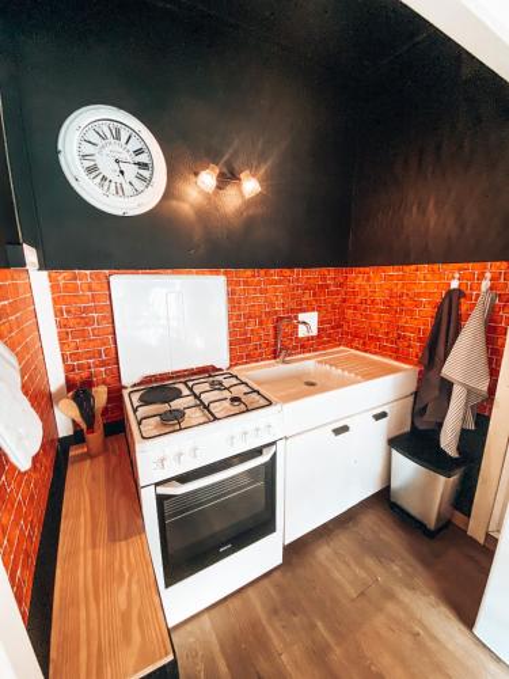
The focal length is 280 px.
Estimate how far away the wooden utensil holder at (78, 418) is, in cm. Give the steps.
Opposite edges: (92, 386), (92, 456)
Real span ~ 32.9 cm
Span in the image = 456 - 386 = 70 px
Depth = focal length * real span / span in the image = 280 * 32.9 / 70 = 131.6 cm
